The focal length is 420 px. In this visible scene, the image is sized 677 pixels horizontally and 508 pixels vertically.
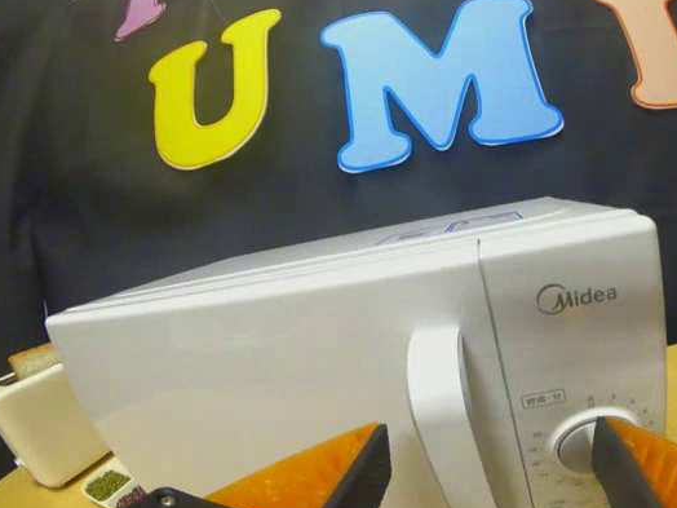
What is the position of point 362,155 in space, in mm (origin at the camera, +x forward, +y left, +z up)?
(621, -29, 166)

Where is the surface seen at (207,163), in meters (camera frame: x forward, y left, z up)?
(0.717, 0.243, 0.176)

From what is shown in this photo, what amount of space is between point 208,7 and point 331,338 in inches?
35.39

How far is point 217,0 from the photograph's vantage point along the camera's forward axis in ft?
2.385

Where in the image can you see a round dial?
(580,444)

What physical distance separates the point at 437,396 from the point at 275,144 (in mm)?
609

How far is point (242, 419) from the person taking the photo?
0.655 ft

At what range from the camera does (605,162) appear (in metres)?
0.504

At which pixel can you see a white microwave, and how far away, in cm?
(275, 367), 18.5 cm

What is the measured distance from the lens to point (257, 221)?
0.688 m

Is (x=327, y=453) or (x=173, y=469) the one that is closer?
(x=327, y=453)

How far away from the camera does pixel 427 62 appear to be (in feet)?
1.911

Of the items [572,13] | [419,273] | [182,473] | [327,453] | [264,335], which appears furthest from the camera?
[572,13]

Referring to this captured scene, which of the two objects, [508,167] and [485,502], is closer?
[485,502]

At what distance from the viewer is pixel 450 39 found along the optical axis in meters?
0.570

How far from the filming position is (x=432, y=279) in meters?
0.154

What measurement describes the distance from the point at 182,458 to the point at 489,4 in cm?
75.6

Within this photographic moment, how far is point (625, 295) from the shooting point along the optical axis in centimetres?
13.0

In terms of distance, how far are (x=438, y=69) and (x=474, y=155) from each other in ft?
0.558

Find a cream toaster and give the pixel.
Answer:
[40, 419]
